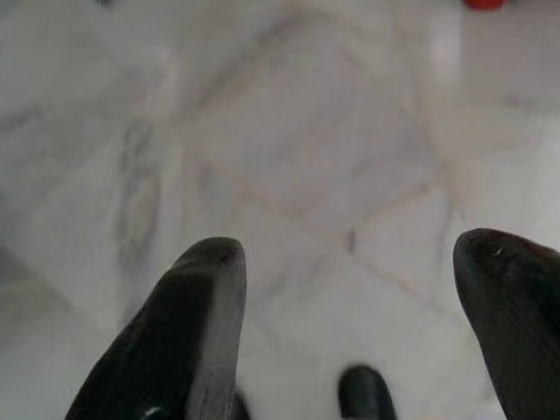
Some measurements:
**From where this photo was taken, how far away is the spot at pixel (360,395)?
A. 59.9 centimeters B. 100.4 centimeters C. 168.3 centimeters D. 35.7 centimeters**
A.

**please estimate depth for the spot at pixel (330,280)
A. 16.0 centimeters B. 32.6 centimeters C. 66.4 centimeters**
C.

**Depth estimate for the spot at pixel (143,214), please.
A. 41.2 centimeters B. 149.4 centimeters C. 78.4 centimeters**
C.

